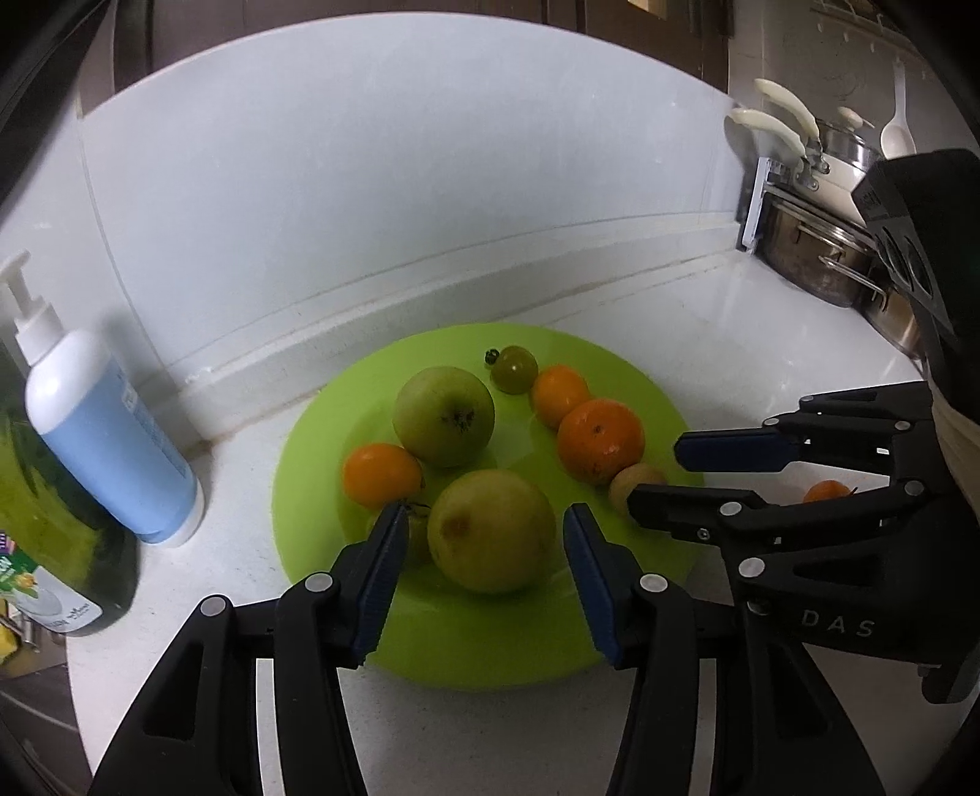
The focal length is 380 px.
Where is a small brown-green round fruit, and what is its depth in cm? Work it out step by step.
Location: (515, 368)
Edge pixels: (502, 391), (526, 349)
Apparent size = sqrt((526 - 502)**2 + (391 - 349)**2) = 48 px
True size ~ 2.9 cm
Depth = focal length * true size / apparent size = 380 * 2.9 / 48 = 23.0 cm
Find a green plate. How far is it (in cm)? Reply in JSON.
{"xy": [451, 637], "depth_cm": 12.6}
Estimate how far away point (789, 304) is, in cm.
34.7
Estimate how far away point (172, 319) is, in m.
0.17
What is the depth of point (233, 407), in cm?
21.9
